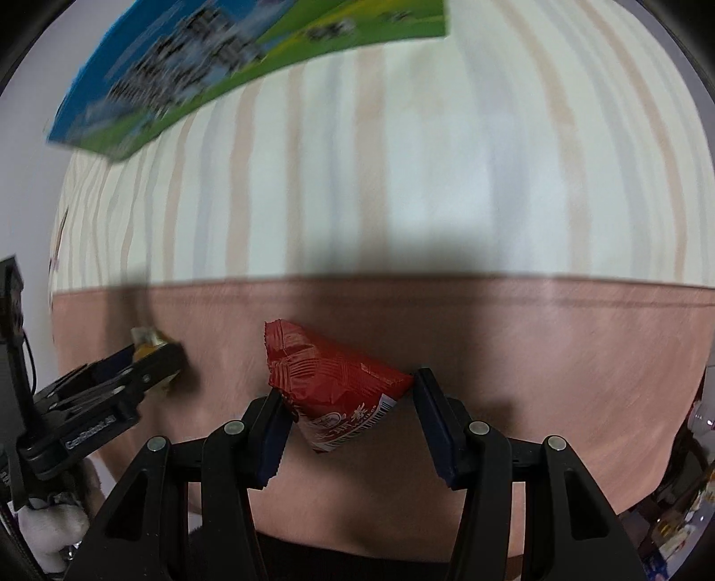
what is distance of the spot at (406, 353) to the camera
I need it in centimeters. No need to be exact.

12cm

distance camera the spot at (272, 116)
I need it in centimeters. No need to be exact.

13cm

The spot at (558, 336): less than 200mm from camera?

Yes

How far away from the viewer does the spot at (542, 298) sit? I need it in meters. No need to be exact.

0.10m

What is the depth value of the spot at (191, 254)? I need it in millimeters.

149mm

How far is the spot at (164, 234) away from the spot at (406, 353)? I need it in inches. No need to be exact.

7in

